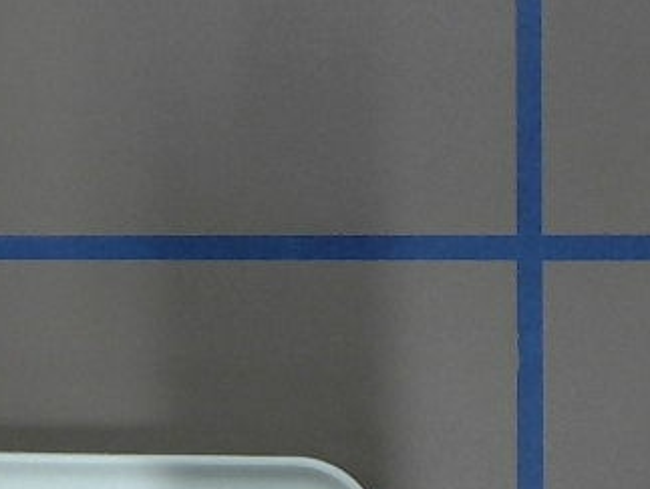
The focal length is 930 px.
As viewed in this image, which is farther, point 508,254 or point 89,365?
point 89,365

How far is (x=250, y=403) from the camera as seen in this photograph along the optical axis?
1.244 ft

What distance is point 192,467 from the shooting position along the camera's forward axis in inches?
14.87

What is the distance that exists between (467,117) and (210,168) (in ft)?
0.348

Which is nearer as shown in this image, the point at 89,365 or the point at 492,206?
the point at 492,206

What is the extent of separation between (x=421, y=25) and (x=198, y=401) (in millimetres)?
176

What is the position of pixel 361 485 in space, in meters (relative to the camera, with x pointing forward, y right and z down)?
(0.374, 0.015, 0.095)

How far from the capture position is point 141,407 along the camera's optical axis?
0.385 meters

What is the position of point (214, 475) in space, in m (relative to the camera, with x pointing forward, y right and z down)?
(0.378, -0.044, 0.092)

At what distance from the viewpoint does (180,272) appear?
38.1 cm

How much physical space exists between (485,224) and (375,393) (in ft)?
0.263

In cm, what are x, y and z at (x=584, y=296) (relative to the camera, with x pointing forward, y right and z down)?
(36.0, 10.1, 2.0)

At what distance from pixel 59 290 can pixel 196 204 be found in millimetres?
67

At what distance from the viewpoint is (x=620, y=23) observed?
1.165 ft

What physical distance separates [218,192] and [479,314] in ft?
0.380

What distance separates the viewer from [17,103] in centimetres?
38.8

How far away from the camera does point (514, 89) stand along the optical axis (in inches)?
14.23

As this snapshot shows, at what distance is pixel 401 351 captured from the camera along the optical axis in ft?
1.216

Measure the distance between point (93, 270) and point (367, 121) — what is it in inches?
5.02

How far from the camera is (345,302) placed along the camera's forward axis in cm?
37.3
